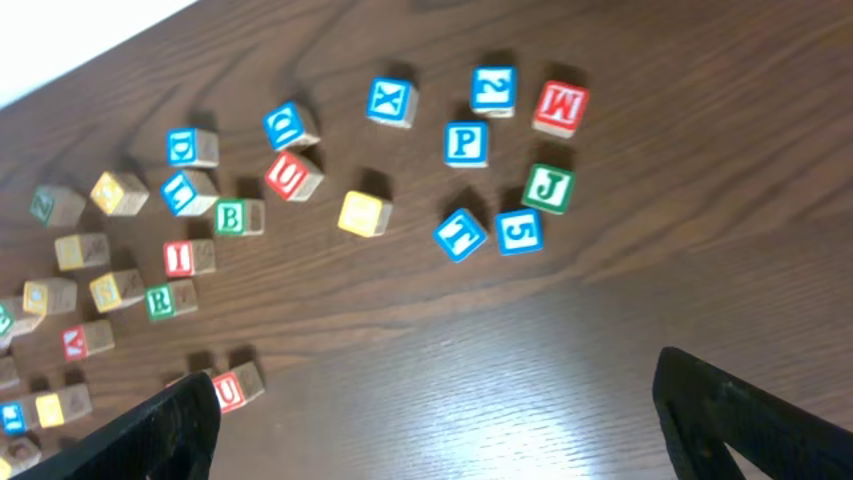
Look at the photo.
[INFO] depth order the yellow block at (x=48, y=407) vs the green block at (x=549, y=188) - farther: The yellow block.
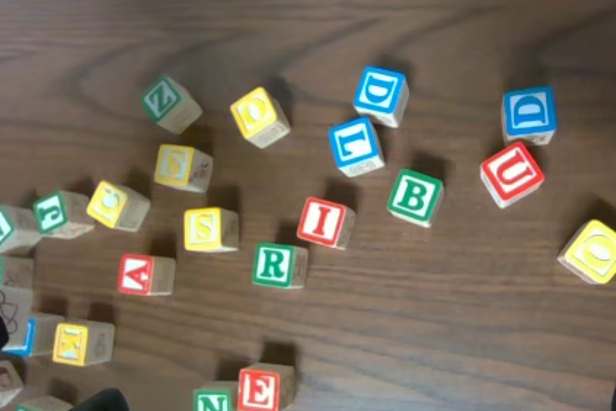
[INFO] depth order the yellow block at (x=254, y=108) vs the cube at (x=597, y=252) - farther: The yellow block.
